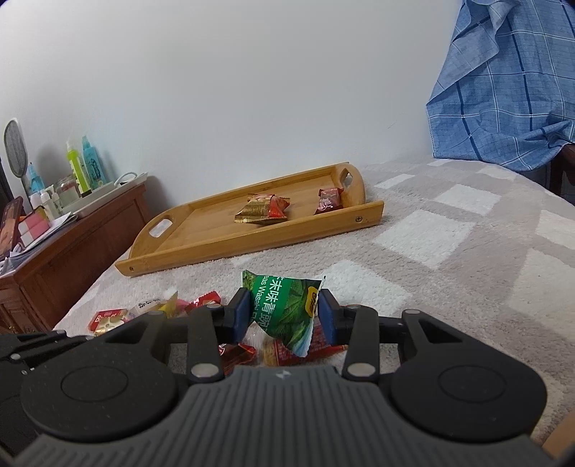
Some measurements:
Q1. Taking depth into account, what's the distance between the surface at (x=496, y=268) and the surface at (x=374, y=42), in inches? Number only.
A1. 23.7

Q2. Calculate the distance from the surface at (x=228, y=111) to the surface at (x=304, y=220). [inches] Number only.
A2. 19.2

Q3. Which of the surface at (x=351, y=83) and the surface at (x=304, y=220) is the camera farther from?
A3. surface at (x=351, y=83)

Q4. I'd like to know the distance between the surface at (x=502, y=260) and the surface at (x=351, y=83). [inches] Number only.
A4. 21.8

Q5. Judging by depth only, is the surface at (x=509, y=302) nearer to the viewer than the surface at (x=228, y=111)?
A5. yes

Q6. Let me know how far beyond the surface at (x=496, y=268) the surface at (x=374, y=42) sits along the viewing direction. [inches] Number only.
A6. 13.4

Q7. From where this photo was taken, how far away is the surface at (x=502, y=260), in inches? Number only.
A7. 7.2

